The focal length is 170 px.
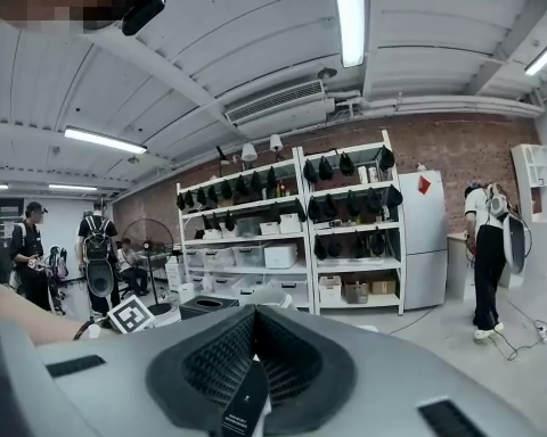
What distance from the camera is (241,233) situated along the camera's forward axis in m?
2.295

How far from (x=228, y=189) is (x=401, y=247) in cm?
231.0

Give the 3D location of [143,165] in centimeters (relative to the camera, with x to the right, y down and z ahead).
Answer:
(-324.5, -137.5, 356.0)

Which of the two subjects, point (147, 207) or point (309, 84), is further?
point (147, 207)

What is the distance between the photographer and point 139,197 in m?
4.288

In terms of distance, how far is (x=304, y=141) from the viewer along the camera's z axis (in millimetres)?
2732

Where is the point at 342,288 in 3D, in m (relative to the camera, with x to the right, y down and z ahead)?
(0.905, 0.897, 2.089)

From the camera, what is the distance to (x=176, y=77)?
56.32 inches

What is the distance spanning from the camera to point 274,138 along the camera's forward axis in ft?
7.223

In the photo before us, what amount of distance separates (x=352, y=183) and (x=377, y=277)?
136.0 centimetres

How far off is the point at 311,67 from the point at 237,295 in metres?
3.001

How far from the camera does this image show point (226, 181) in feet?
7.965

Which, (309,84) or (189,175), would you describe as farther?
(189,175)

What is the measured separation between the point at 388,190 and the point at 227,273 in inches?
96.90

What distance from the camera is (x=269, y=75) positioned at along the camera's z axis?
70.63 inches

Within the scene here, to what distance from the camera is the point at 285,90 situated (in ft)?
6.185

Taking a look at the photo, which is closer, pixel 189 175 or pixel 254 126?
pixel 254 126

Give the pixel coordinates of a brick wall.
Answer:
(459,149)
